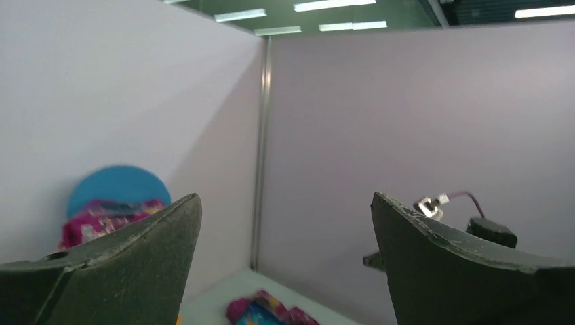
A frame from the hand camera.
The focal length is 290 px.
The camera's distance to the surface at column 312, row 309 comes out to 40.0 inches.
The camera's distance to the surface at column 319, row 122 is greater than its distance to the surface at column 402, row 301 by 35.9 inches.
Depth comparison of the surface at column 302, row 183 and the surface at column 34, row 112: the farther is the surface at column 302, row 183.
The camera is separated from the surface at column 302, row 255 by 44.0 inches.
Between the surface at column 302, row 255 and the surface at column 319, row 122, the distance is 20.0 inches.
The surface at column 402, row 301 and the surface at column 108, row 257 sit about 3.9 inches from each other.
